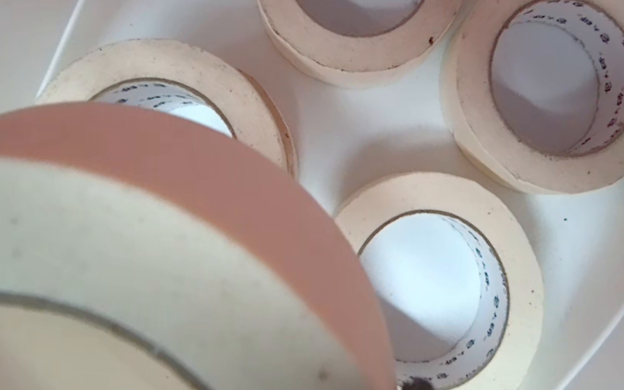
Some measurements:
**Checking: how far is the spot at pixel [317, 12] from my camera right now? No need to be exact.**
12 inches.

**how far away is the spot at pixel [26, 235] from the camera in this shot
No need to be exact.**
3 inches.

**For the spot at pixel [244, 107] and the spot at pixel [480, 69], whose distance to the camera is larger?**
The spot at pixel [480, 69].

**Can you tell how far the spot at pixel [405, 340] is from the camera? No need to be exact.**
12 inches.

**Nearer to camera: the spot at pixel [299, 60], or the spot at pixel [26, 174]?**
The spot at pixel [26, 174].

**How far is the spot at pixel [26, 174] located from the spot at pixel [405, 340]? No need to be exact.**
10 inches.

